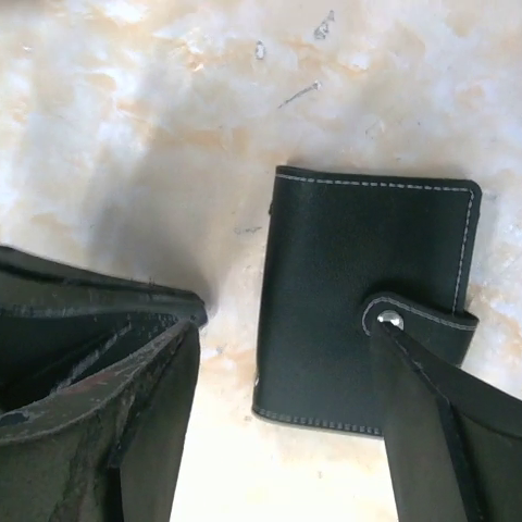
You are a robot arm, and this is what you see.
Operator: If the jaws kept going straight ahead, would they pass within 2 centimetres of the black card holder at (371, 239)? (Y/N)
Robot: N
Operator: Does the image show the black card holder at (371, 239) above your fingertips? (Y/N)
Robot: Y
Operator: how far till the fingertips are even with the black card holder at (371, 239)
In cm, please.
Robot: roughly 3.7 centimetres
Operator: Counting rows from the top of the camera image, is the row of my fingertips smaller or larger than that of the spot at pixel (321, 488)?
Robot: smaller
